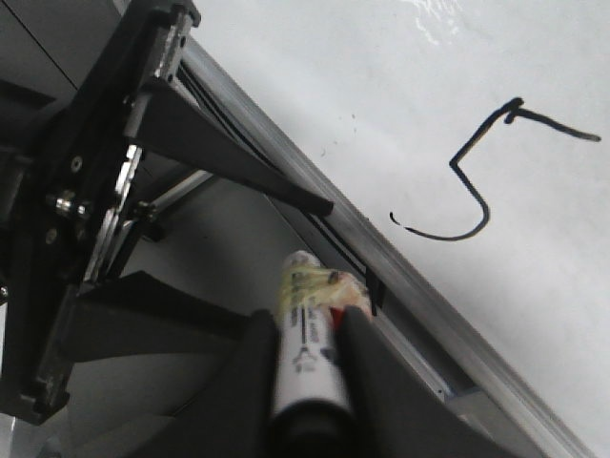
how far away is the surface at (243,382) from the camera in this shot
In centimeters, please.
8.0 centimeters
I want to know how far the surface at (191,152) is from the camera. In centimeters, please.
14.8 centimeters
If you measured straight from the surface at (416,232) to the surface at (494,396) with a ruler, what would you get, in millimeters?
90 millimeters
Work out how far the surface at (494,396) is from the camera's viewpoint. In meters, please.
0.234 meters
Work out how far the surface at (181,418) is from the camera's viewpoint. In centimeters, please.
7.0 centimeters
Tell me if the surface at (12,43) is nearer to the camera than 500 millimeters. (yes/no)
no
